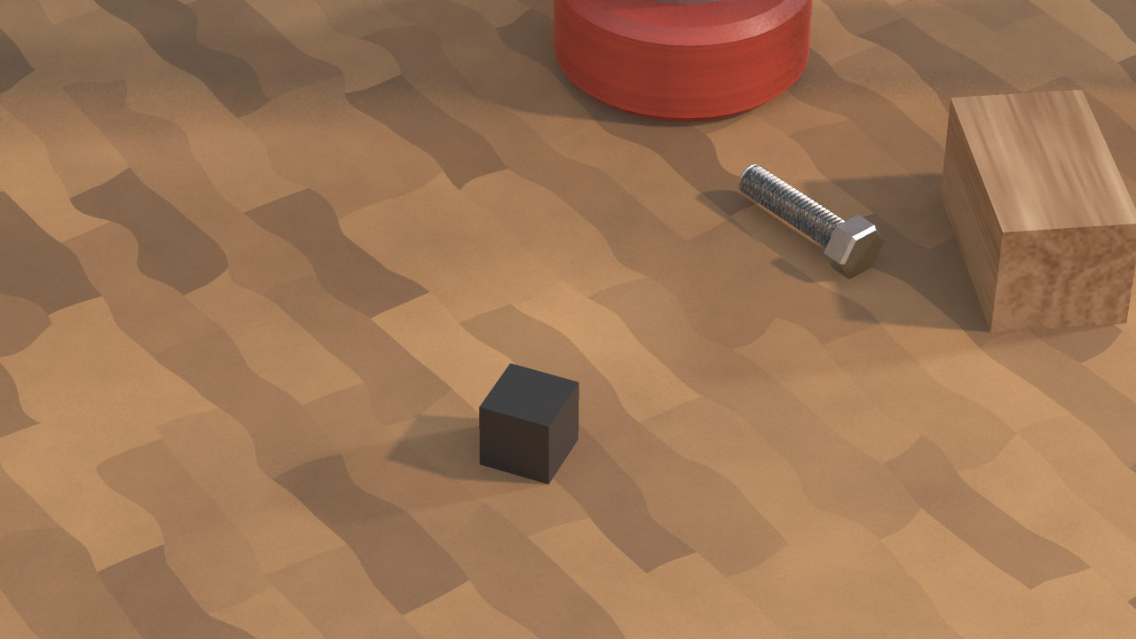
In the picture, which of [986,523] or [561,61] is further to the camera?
[561,61]

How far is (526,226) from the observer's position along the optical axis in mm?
915

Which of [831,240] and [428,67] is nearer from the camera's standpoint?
[831,240]

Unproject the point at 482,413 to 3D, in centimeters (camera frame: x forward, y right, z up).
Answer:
(81.8, -2.3, -2.5)

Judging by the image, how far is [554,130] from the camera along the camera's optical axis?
955 millimetres

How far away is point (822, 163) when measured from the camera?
3.092ft

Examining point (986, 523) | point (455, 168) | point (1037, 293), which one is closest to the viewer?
point (986, 523)

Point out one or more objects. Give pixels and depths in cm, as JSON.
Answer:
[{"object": "block", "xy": [529, 423], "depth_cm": 81.3}]

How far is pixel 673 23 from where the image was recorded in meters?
0.940

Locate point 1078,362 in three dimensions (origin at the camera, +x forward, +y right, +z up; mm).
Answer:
(867, 145, -12)

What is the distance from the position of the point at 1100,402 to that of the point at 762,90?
0.167 meters

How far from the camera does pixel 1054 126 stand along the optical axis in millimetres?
896

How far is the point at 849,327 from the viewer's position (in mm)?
878

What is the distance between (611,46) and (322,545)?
0.218 m

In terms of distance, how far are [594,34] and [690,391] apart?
0.146 meters

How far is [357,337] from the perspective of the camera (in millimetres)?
873

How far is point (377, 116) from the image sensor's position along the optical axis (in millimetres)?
960

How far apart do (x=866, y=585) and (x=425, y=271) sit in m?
0.179
